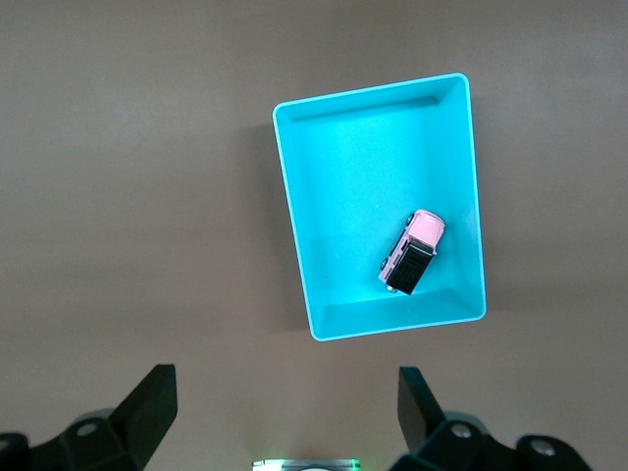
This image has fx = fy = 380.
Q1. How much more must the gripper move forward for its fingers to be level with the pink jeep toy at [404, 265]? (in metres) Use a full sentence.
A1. Along the gripper's pointing direction, the pink jeep toy at [404, 265] lies ahead of the fingertips by 0.391 metres.

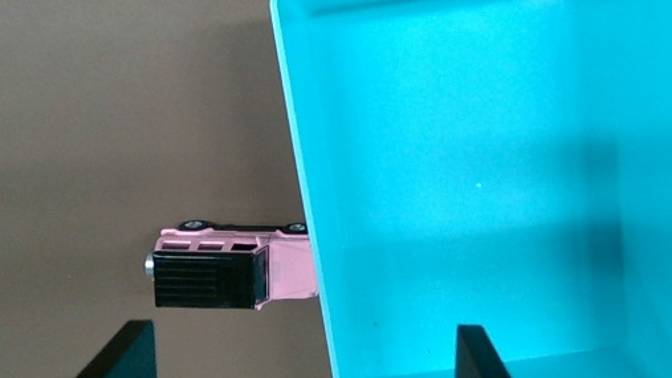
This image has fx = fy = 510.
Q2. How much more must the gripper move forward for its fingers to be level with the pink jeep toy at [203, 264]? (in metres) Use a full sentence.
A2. Along the gripper's pointing direction, the pink jeep toy at [203, 264] lies ahead of the fingertips by 0.189 metres.

